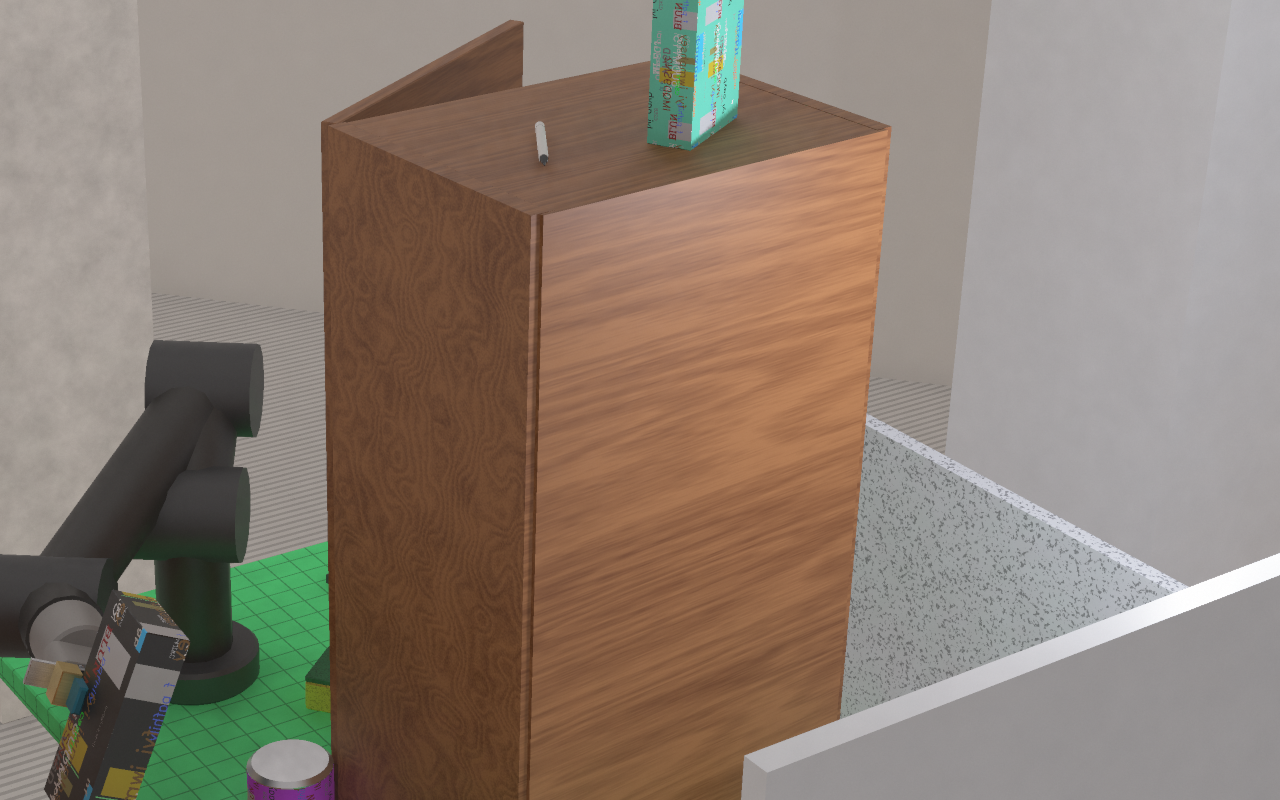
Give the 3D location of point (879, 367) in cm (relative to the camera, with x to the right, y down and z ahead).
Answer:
(54.5, -7.4, 530.6)

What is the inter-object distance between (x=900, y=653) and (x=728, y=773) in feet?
1.626

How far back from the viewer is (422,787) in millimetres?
1906

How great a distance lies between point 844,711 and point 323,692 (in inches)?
23.12

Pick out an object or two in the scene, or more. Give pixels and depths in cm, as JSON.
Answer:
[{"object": "pen", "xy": [541, 142], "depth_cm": 173.3}]

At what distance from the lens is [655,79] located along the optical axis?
174.1cm

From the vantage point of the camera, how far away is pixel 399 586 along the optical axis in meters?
1.857

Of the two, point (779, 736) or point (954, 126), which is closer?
point (779, 736)

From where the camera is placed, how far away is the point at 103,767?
184.9cm

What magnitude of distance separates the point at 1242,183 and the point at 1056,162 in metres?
0.237

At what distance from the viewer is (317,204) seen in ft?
17.813

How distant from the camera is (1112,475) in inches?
111.45

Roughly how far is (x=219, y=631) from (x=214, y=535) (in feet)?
0.397

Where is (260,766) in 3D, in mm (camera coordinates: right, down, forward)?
(-323, 312, 1986)

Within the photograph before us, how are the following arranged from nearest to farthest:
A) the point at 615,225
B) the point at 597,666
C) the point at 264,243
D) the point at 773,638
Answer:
the point at 615,225 → the point at 597,666 → the point at 773,638 → the point at 264,243

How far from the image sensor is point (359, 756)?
1.973m

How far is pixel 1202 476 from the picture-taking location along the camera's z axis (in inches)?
110.75

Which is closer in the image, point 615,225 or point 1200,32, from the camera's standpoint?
point 615,225
